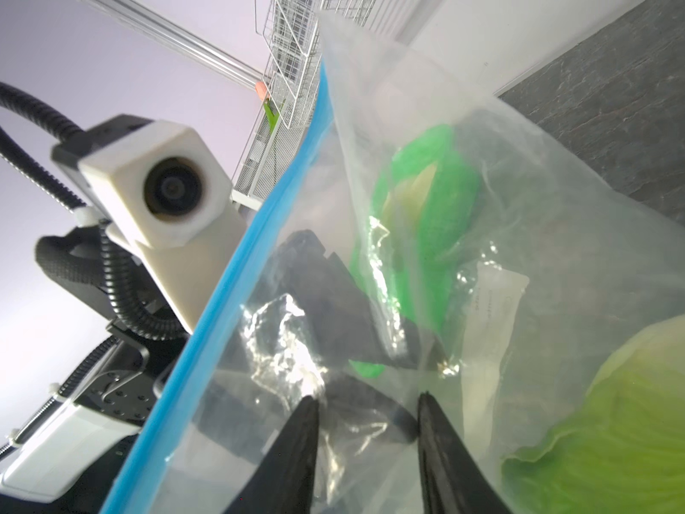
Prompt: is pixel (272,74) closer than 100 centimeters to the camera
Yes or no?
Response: Yes.

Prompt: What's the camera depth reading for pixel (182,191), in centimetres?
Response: Approx. 10.7 centimeters.

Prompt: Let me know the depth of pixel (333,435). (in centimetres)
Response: Approx. 9.1 centimeters.

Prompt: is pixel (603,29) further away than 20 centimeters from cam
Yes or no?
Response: Yes.

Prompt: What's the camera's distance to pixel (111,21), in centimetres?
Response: Approx. 69.5 centimeters.

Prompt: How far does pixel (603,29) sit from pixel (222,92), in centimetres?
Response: Approx. 76.9 centimeters.

